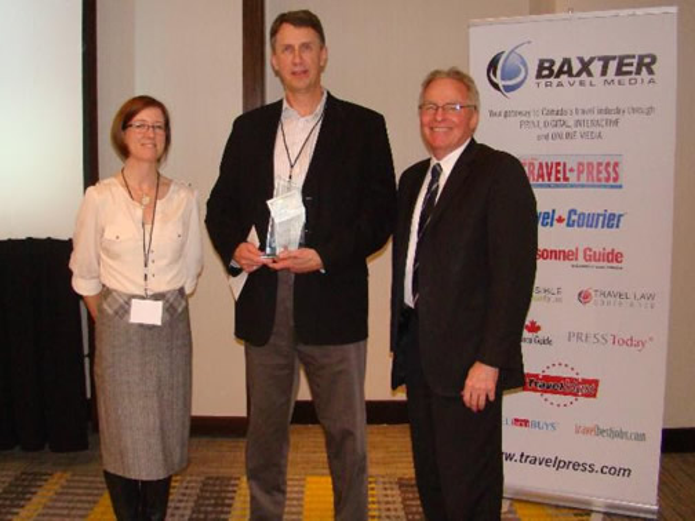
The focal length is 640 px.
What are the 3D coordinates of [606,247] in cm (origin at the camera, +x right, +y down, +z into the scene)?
(101, -5, 257)

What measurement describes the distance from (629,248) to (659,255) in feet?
0.36

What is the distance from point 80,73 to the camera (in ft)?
10.4

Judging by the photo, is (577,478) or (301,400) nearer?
(577,478)

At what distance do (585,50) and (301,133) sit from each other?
119cm

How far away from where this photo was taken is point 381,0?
3.64 metres

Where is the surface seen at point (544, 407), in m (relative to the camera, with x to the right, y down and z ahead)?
(0.81, 0.61, 2.70)

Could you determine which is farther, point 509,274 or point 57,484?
point 57,484

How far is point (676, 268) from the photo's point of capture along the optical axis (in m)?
3.30

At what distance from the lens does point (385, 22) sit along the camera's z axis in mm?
3653

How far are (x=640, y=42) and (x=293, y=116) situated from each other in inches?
53.7

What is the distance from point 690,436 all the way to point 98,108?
3487 millimetres

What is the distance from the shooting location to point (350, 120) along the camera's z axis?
2.11 m

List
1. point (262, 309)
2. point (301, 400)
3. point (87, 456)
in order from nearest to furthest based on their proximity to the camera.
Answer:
point (262, 309)
point (87, 456)
point (301, 400)

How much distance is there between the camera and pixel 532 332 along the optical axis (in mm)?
2666

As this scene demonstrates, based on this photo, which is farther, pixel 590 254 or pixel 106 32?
pixel 106 32

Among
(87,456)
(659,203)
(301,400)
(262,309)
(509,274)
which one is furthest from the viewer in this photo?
(301,400)

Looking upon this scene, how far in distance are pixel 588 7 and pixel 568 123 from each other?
970 millimetres

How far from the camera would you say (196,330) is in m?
3.52

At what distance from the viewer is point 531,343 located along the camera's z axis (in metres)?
2.67

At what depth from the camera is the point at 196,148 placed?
3.41 meters

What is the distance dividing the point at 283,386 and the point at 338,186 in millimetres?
691

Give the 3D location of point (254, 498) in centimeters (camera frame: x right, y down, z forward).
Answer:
(-32, 81, 218)
